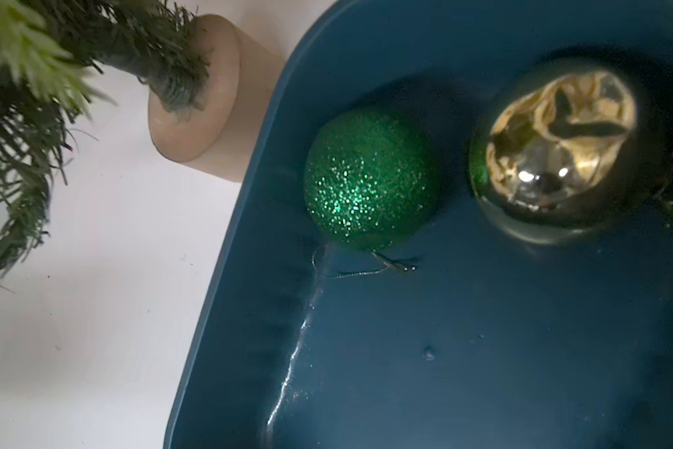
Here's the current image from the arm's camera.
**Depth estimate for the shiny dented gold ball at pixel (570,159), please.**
0.130 metres

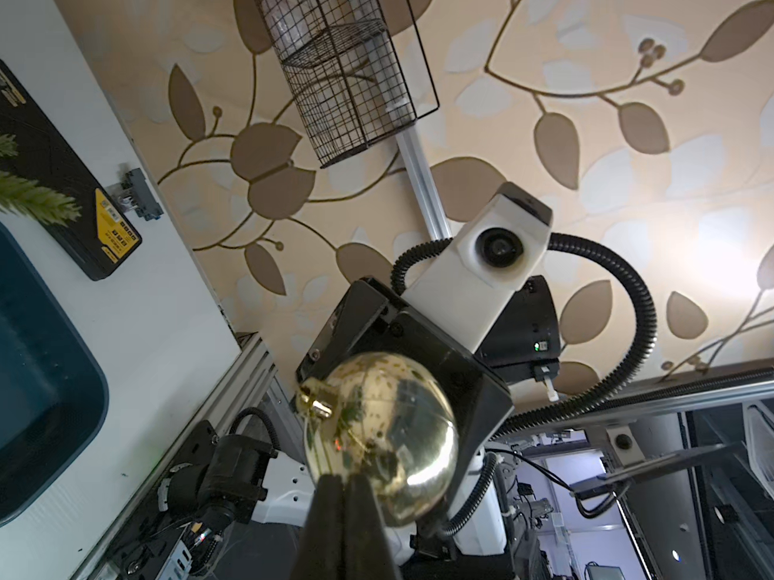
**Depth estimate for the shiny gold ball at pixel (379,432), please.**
0.130 metres

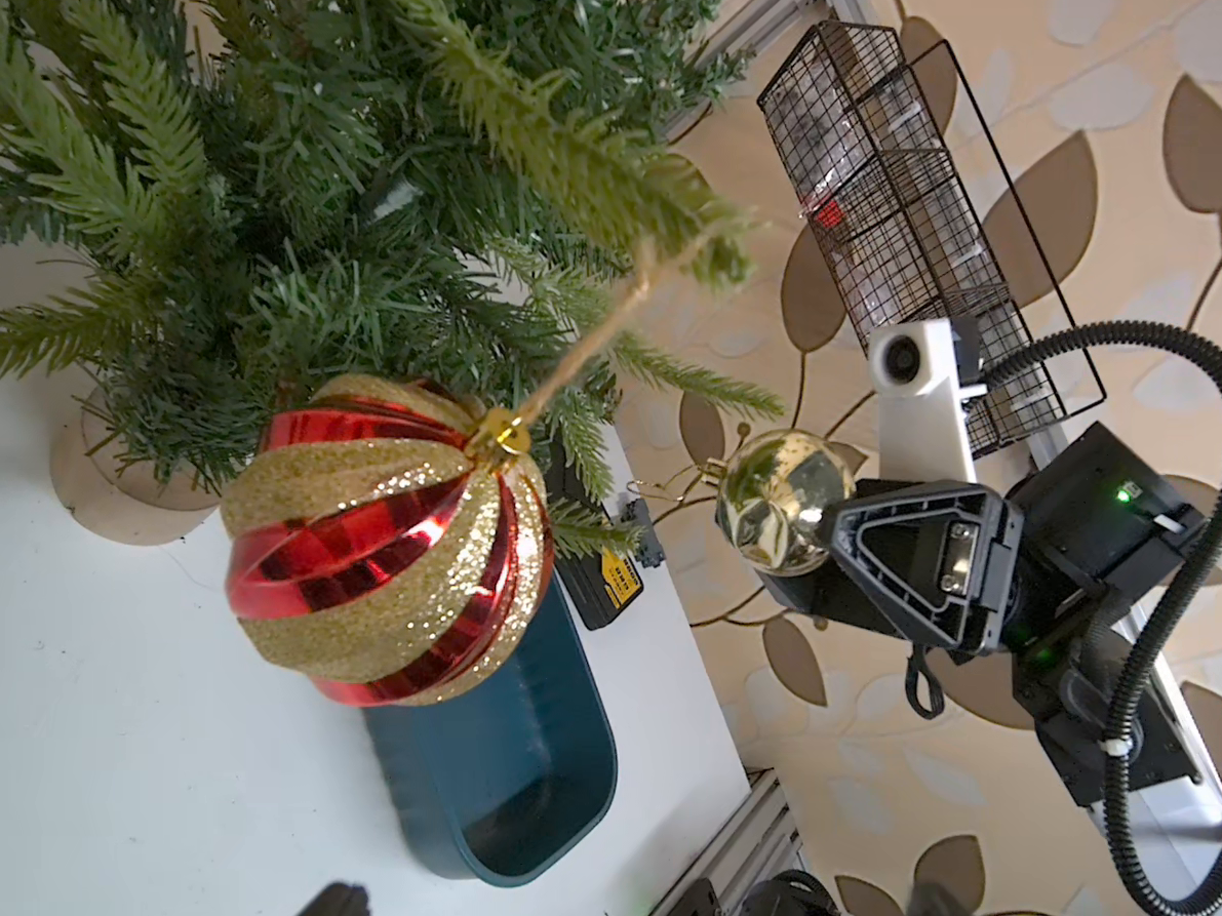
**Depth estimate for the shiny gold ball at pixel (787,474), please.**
0.283 metres

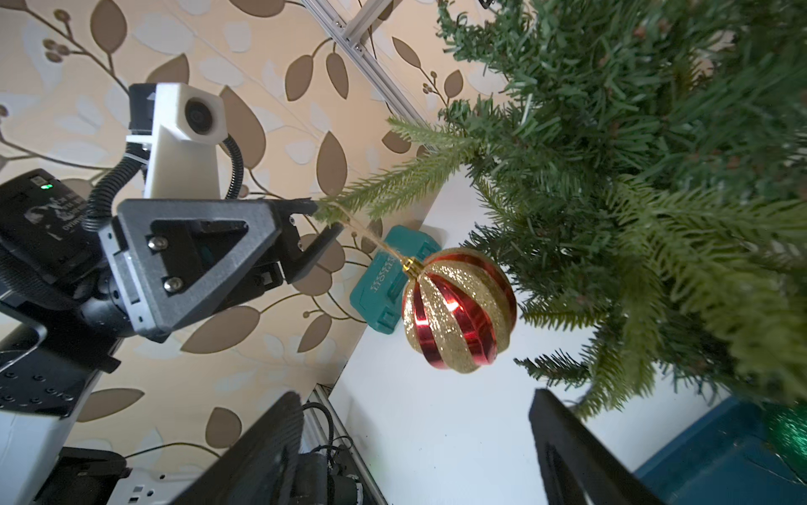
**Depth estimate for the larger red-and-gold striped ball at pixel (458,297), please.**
0.168 metres

